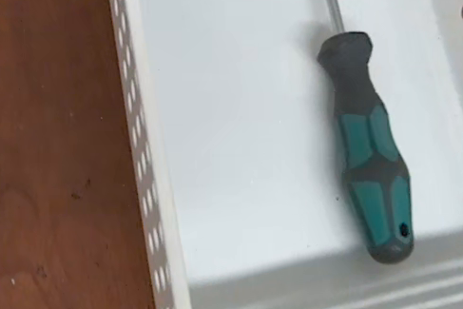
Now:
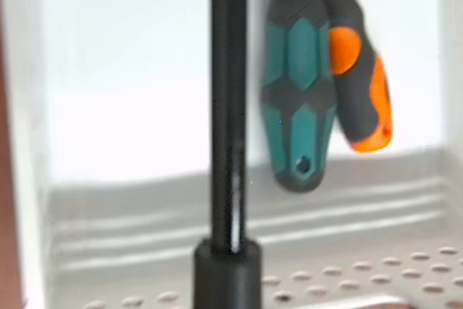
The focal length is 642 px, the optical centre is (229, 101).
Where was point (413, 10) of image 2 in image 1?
[441, 104]
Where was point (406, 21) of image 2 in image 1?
[438, 113]
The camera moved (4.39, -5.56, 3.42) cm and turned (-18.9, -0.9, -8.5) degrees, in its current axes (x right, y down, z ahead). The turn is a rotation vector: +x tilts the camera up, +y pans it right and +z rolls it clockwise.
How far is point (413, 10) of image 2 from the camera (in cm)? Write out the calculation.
In image 1: (441, 104)
Lens distortion: small, but non-square pixels can throw off triangulation
Depth ~ 30.6 cm
